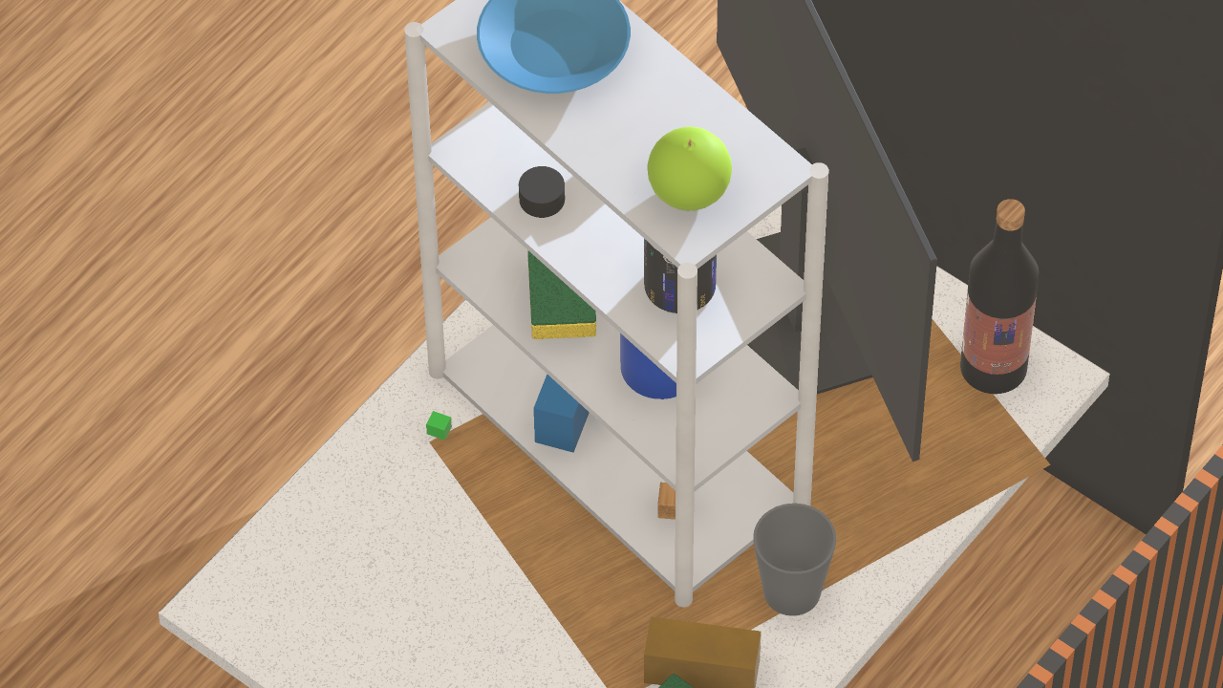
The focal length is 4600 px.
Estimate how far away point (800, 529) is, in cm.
500.4
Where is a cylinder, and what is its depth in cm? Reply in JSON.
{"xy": [542, 191], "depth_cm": 479.6}
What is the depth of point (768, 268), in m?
4.77
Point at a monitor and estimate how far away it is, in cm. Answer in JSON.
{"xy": [860, 213], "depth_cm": 488.9}
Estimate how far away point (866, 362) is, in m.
5.05
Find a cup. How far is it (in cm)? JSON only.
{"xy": [793, 556], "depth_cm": 504.1}
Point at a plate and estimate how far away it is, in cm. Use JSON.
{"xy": [553, 42], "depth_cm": 467.3}
